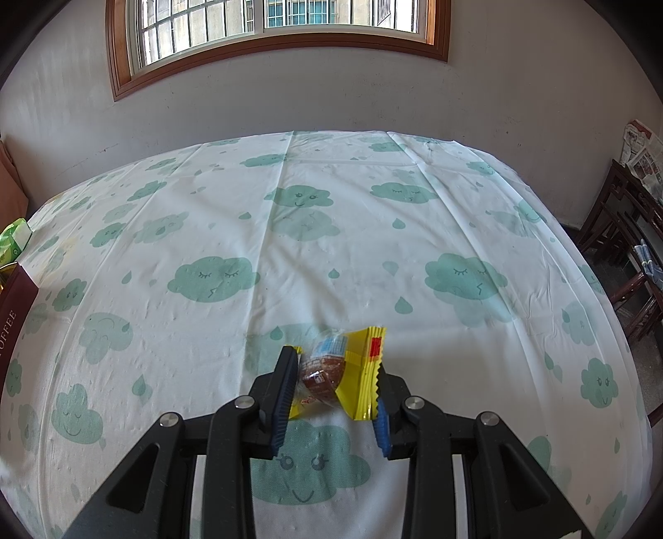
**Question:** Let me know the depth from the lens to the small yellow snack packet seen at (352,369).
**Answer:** Estimated at 94mm.

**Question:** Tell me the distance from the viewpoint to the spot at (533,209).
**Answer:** Approximately 245mm.

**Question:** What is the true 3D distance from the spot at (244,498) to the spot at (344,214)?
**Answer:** Straight line: 210mm.

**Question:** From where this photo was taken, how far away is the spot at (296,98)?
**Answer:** Close to 820mm.

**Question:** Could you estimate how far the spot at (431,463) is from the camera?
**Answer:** Maybe 48mm.

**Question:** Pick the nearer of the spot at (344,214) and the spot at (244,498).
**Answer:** That's the spot at (244,498).

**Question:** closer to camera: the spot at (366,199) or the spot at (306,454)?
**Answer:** The spot at (306,454) is closer.

